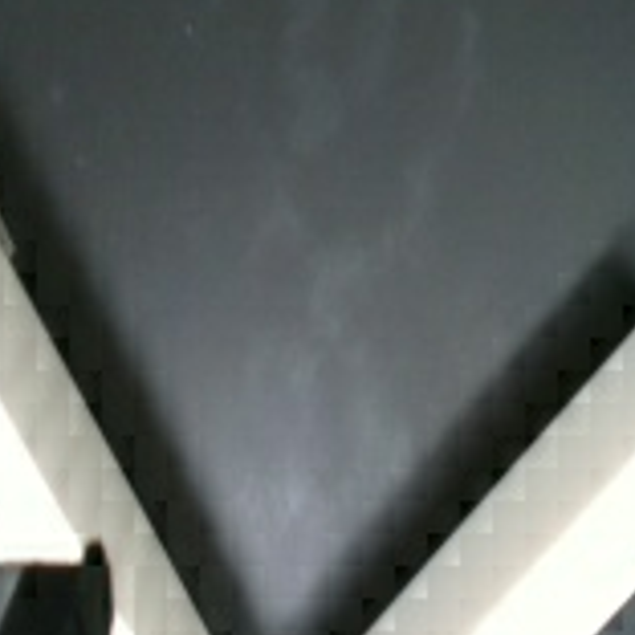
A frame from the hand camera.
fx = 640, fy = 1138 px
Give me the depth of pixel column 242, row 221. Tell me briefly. It's 18.8 cm away.
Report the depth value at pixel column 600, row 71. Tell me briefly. Roughly 17.9 cm from the viewpoint.
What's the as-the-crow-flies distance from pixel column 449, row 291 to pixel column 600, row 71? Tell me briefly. Around 5.5 cm.
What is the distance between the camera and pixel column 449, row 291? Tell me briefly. About 19.2 cm.
